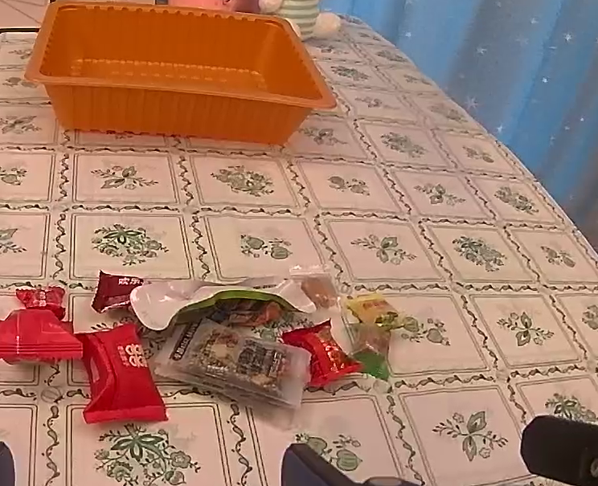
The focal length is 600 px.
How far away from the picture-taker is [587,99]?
3.980 feet

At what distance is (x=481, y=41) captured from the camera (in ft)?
3.645

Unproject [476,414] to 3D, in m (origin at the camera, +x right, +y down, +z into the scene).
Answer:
(0.123, 0.109, 0.379)

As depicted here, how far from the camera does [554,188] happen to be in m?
1.367

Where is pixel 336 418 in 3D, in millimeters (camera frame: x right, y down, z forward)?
(25, 103, 350)

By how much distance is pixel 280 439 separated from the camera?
1.071 ft

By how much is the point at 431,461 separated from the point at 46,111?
0.465 metres

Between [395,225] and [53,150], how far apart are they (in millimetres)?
307

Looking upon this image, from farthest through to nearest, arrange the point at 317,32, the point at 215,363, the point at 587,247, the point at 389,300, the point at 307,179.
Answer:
1. the point at 317,32
2. the point at 587,247
3. the point at 307,179
4. the point at 389,300
5. the point at 215,363

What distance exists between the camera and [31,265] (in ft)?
1.251

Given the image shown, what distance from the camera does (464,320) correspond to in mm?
451

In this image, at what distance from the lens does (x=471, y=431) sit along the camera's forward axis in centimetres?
36.8

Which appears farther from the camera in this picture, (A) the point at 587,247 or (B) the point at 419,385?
(A) the point at 587,247

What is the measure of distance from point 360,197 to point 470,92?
74.0cm

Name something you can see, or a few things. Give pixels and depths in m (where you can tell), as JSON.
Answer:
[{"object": "green-and-silver wrapper", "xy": [220, 301], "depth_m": 0.359}, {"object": "orange tray", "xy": [177, 118], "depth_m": 0.530}, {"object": "clear printed pouch", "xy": [233, 366]}]

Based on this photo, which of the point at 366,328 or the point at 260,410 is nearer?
the point at 260,410

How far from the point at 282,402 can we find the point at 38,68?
35.3 cm

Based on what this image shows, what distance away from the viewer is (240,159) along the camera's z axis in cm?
54.7
